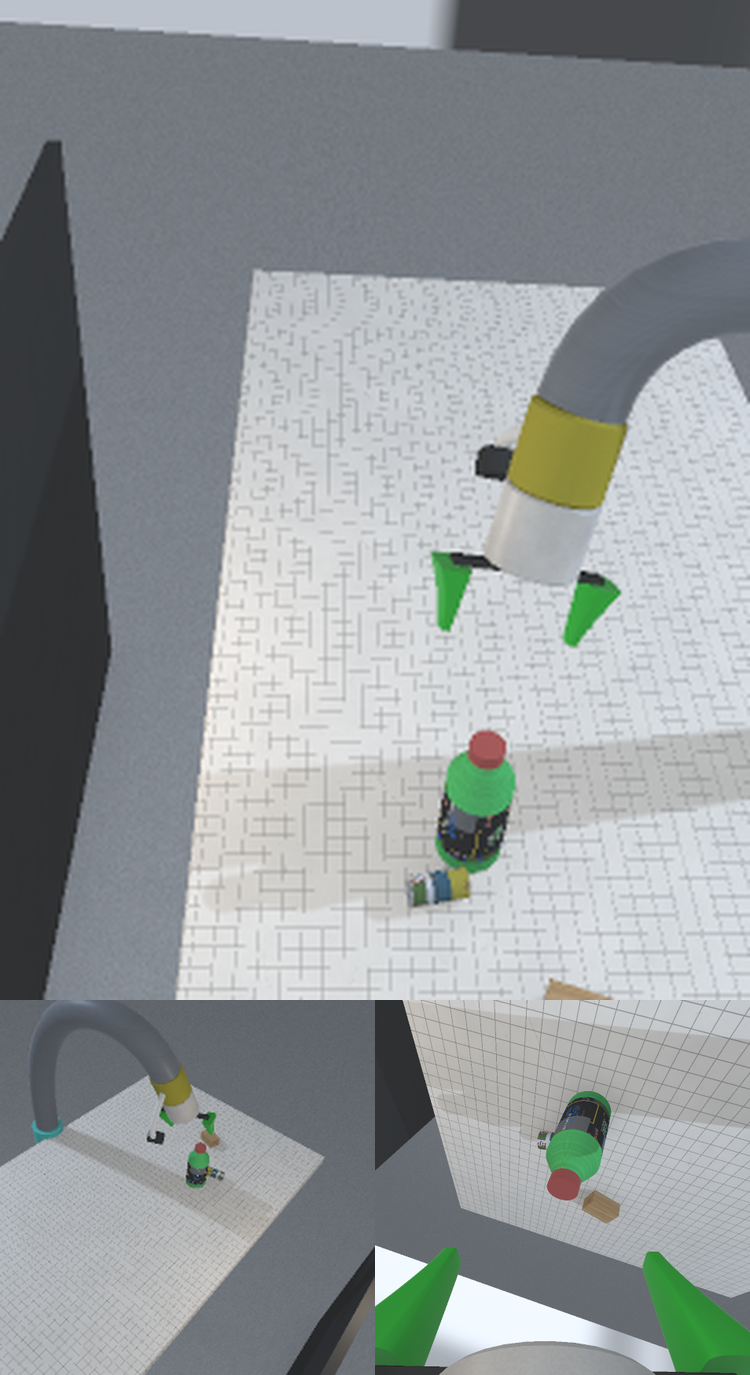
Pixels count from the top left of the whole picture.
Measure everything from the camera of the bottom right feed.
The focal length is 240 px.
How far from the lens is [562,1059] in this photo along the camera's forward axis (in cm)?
26.6

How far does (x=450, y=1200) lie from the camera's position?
91.56 inches

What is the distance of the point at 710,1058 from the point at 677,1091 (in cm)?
3.9

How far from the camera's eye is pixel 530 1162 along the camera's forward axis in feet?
1.312

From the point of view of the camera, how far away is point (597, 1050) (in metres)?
0.251

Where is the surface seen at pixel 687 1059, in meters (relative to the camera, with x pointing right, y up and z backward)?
(0.123, 0.127, -0.239)

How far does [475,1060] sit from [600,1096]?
0.163 metres

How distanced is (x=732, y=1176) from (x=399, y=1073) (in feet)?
2.521

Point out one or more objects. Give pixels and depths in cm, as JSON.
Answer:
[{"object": "block", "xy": [600, 1207], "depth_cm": 40.0}, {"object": "bottle", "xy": [578, 1144], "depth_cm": 22.2}]

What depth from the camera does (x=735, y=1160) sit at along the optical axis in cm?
30.8

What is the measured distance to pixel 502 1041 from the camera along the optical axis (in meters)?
0.266

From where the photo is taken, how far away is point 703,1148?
1.002ft

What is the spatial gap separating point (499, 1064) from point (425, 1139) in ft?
5.759

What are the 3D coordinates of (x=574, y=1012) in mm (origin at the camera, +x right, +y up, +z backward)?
(11, 171, -232)

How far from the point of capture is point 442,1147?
175.8cm
